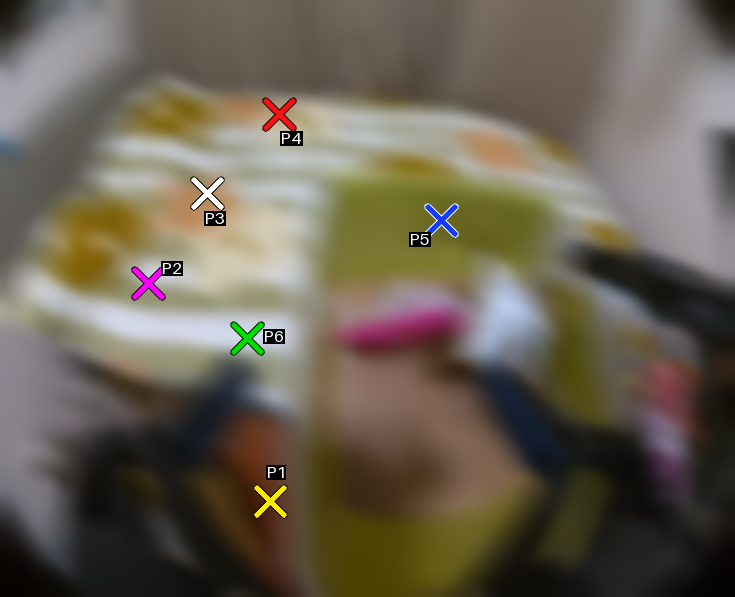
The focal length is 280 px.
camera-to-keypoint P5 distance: 26 cm
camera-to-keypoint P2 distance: 47 cm
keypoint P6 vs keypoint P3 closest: Keypoint P6
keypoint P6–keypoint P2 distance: 28 cm
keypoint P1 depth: 66 cm
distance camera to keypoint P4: 79 cm
